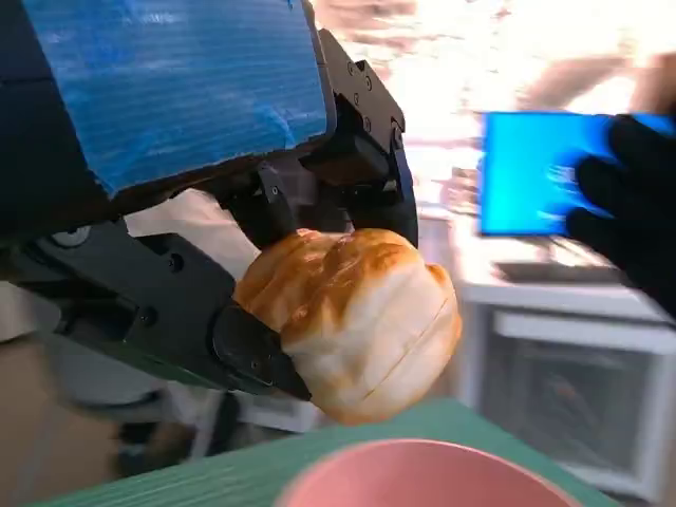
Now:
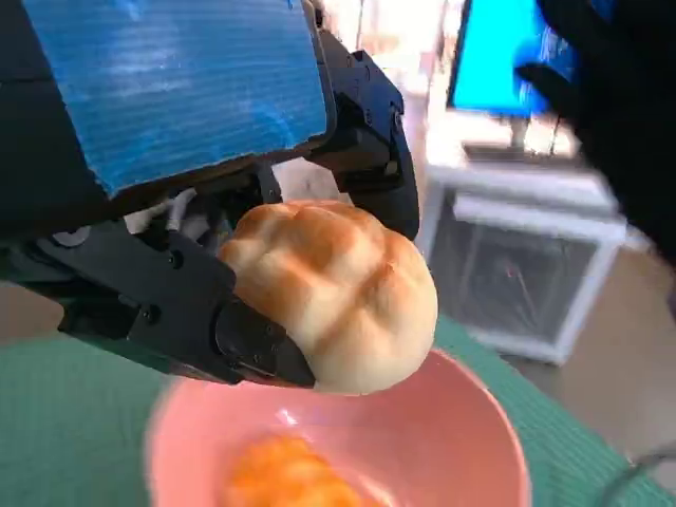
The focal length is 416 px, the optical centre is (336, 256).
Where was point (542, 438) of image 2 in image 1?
out of view
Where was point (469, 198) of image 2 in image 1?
[510, 314]
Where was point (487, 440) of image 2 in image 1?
out of view
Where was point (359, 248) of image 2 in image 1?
moved
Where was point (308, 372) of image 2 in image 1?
on the gripper
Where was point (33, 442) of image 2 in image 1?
out of view
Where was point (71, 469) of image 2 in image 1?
out of view
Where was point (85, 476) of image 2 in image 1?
out of view
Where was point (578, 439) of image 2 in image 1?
out of view
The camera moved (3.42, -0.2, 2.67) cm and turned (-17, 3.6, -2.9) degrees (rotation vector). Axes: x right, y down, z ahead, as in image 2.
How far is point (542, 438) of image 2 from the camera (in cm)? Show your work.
In image 1: out of view, so can't triangulate
Depth ≈ 36.0 cm
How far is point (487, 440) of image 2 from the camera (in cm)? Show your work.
In image 1: out of view, so can't triangulate
Depth ≈ 25.7 cm
